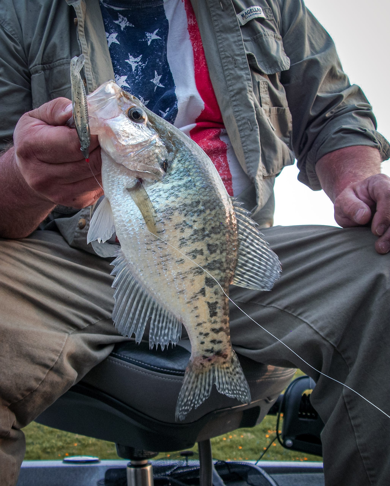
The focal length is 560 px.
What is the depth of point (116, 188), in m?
0.746
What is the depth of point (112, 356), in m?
0.838
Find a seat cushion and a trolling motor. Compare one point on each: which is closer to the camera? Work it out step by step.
Seat cushion: at (166, 380), depth ≈ 81.8 cm
Trolling motor: at (298, 418), depth ≈ 113.5 cm
Compare the depths: 81.8 < 113.5
Answer: seat cushion
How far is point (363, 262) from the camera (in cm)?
79.1
